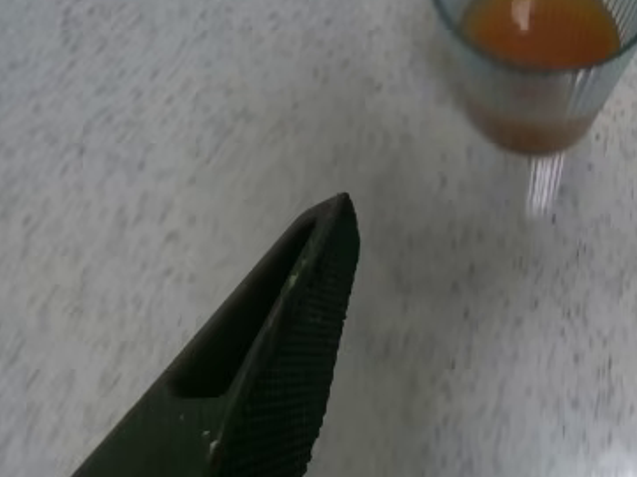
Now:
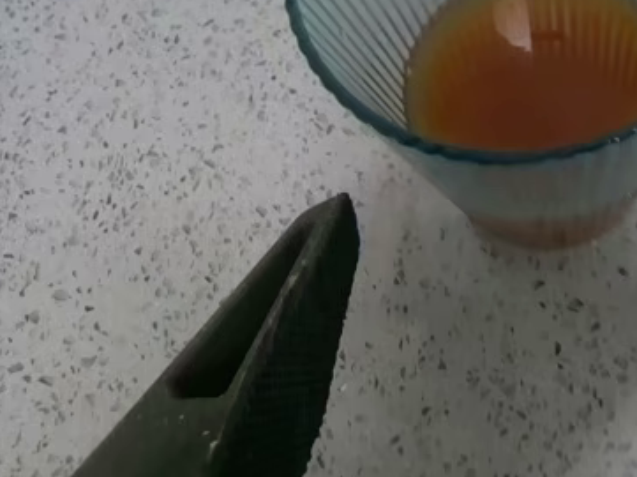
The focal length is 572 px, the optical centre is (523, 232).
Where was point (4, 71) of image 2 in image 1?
[108, 61]
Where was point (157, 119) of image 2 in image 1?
[243, 89]
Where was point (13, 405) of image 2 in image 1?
[171, 299]
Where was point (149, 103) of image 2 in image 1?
[234, 78]
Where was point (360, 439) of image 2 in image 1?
[432, 289]
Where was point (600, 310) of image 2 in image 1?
[578, 192]
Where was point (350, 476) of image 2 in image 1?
[428, 313]
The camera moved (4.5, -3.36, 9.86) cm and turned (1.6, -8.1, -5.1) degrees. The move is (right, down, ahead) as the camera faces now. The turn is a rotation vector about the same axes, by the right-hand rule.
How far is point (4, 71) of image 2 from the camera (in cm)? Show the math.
Same point in image 1: (108, 61)
Lens distortion: too large to triangulate
Estimated depth ≈ 23.2 cm
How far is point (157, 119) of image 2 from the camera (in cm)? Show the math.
Same point in image 1: (243, 89)
Lens distortion: small
With the camera's turn undone = (243, 89) rotated by (-1.6, 8.1, 5.1) degrees = (351, 94)
Parallax in x = 351 - 157 = 194 px
Pixels from centre = 351 - 523 = -172 px
Depth = (focal length × move right - pixels from centre × move ahead) / parallax = (572 × 4.5 - (-172) × 9.86) / 194 = (2574 - (-1695.92)) / 194 = 4269.92 / 194 = 22.0 cm
